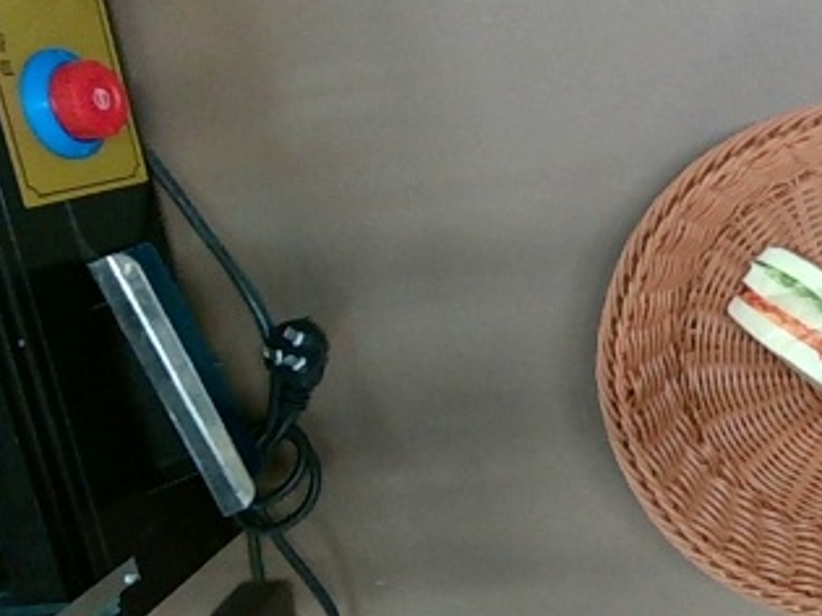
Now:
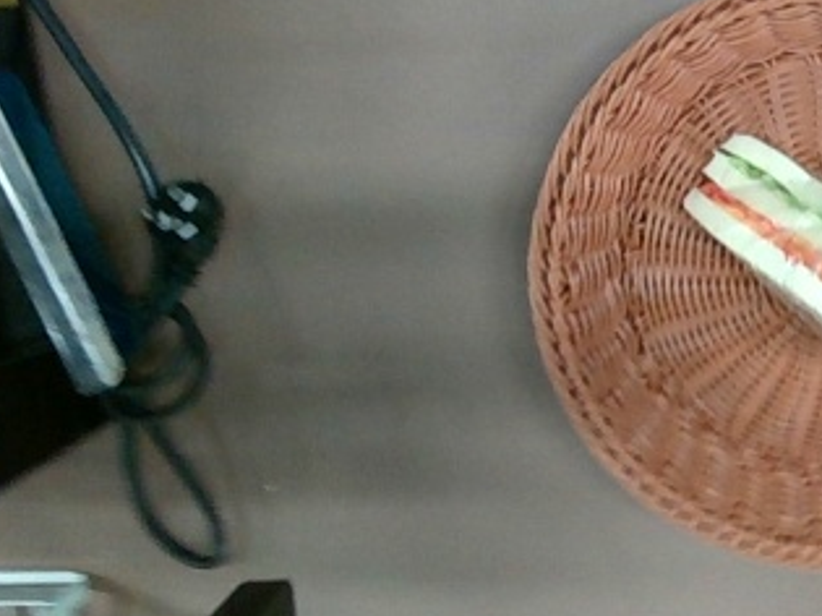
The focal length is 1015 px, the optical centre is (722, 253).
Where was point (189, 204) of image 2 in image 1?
[298, 340]
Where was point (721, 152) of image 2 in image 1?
[757, 263]
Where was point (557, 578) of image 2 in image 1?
out of view
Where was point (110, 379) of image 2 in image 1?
[245, 499]
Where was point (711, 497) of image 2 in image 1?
[773, 567]
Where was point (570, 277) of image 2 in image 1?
[633, 383]
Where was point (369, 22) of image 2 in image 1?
[444, 172]
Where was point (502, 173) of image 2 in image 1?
[567, 293]
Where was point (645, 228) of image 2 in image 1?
[696, 333]
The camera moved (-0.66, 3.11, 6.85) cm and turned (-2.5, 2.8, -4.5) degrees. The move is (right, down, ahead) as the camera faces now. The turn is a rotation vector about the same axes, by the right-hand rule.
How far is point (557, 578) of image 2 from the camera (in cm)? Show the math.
Match in image 1: out of view, so can't triangulate
Estimated depth ~ 59.0 cm
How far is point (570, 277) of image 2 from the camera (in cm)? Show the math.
Match in image 1: (633, 383)
Lens distortion: small
Without the rotation = (633, 383) rotated by (2.5, -2.8, 4.5) degrees = (575, 330)
Disparity in y = 330 - 277 = 53 px
Pixels from centre = 330 - 253 = 77 px
Depth = (focal length * move down - pixels from centre * move ahead) / disparity = (1015 * 3.11 - 77 * 6.85) / 53 = (3156.65 - 527.45) / 53 = 2629.2 / 53 = 49.6 cm
